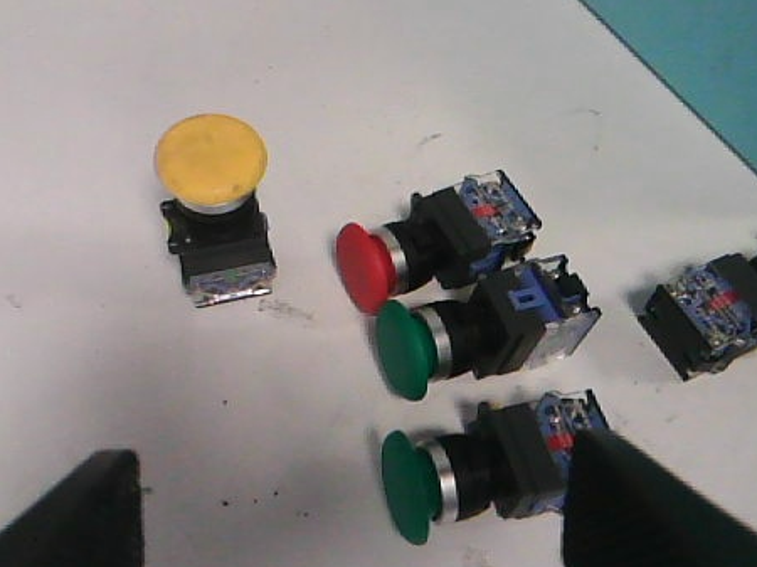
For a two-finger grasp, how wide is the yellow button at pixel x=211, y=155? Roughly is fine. The physical width of the yellow button at pixel x=211, y=155 comes out to 4 cm.
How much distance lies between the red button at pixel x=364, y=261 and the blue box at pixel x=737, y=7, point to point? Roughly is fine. The straight-line distance between the red button at pixel x=364, y=261 and the blue box at pixel x=737, y=7 is 19 cm.
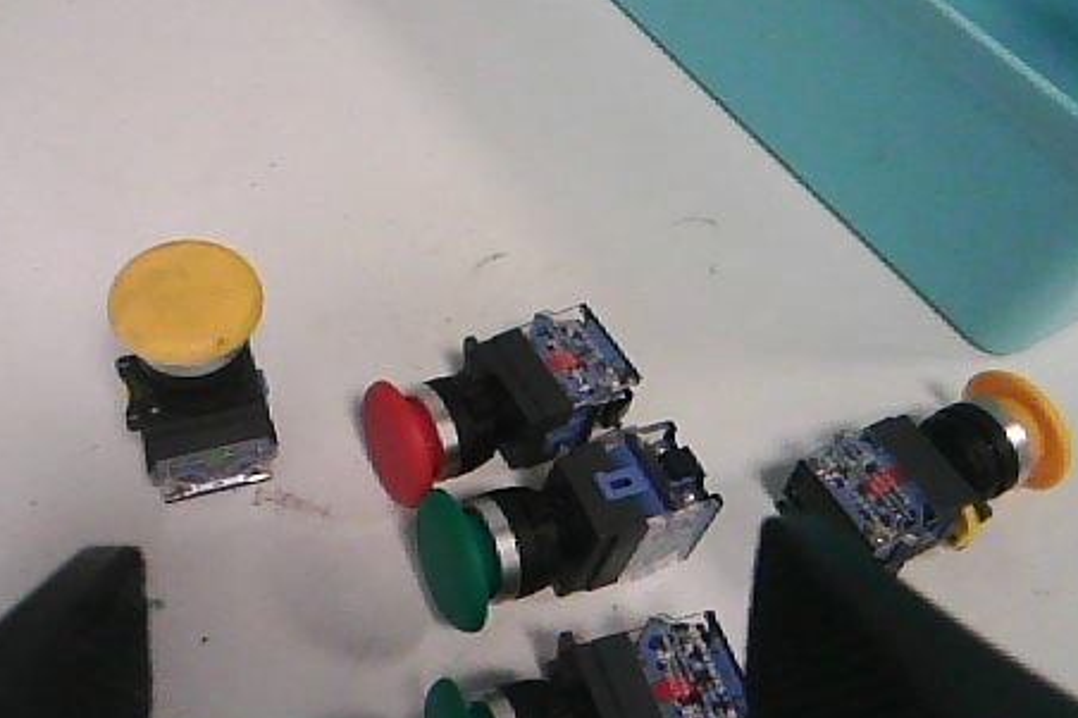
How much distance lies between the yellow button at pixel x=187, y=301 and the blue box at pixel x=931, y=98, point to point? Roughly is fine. The straight-line distance between the yellow button at pixel x=187, y=301 and the blue box at pixel x=931, y=98 is 23 cm.
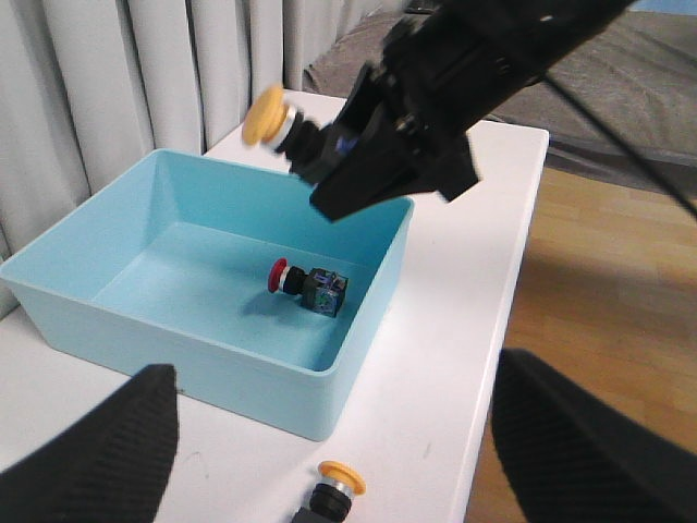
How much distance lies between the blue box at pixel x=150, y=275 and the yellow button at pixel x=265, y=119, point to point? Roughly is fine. The straight-line distance between the blue box at pixel x=150, y=275 and the yellow button at pixel x=265, y=119 is 32 cm.
